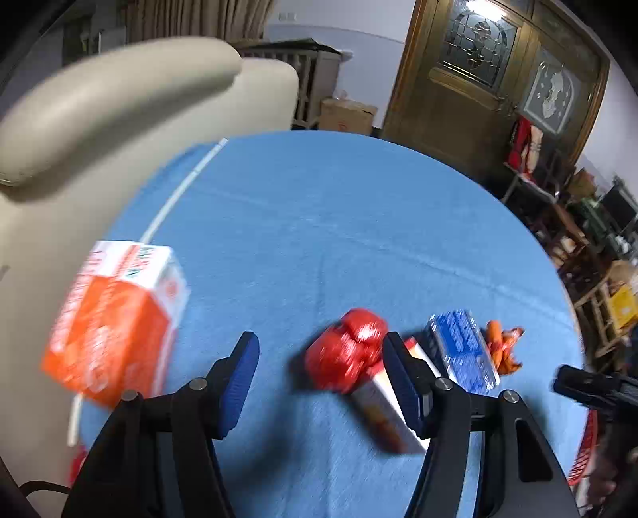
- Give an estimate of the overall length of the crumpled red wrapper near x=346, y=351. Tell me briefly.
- The overall length of the crumpled red wrapper near x=346, y=351 works out to 70 mm.
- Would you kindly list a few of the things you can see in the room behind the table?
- Wooden door, cardboard box, curtain
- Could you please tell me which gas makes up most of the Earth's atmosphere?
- Nitrogen
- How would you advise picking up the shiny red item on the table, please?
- Please grip it gently around its sides so that the shiny wrapping isn't crushed or torn.
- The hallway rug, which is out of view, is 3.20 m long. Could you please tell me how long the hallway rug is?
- 3.20 m
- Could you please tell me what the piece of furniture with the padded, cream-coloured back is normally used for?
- Sitting on
